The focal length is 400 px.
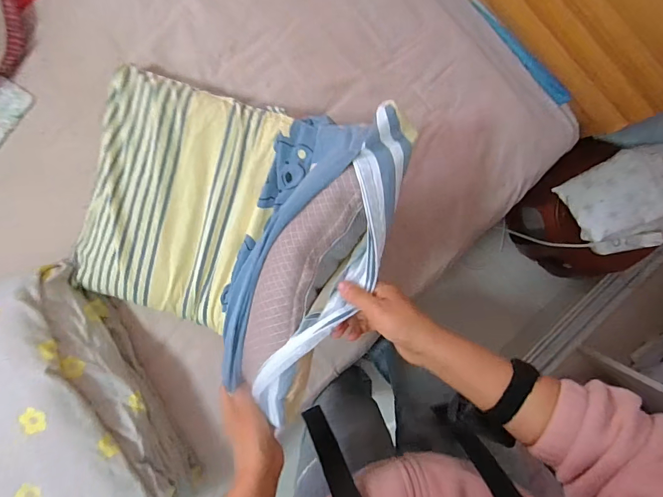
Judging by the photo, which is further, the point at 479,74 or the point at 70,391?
the point at 479,74

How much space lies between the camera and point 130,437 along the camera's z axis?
2.302 ft

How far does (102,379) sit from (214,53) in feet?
2.089

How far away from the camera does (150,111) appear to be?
2.379 ft

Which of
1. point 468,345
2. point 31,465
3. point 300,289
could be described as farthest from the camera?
point 31,465

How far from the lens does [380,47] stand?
2.622 feet

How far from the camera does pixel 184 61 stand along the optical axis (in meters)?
0.798

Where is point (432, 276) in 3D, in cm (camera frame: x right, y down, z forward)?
(21.0, 5.7, 81.4)

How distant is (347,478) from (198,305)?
0.425m

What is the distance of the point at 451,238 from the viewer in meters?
0.803

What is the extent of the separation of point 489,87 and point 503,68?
0.042 metres

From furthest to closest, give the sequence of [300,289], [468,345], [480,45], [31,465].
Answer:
[480,45], [31,465], [300,289], [468,345]

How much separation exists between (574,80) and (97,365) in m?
0.994

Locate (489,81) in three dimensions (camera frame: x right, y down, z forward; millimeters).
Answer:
(310, -327, 766)

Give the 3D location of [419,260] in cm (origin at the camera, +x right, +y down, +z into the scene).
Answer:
(17.5, 2.3, 77.5)

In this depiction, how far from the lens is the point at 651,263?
108.1 centimetres

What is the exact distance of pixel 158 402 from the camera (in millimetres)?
828

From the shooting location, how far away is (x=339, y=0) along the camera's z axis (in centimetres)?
78.8

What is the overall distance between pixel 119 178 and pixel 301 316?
0.487 m

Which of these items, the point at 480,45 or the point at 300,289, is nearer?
the point at 300,289

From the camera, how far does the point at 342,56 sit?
804 millimetres

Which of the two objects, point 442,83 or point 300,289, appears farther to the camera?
point 442,83

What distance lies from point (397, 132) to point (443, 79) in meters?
0.426
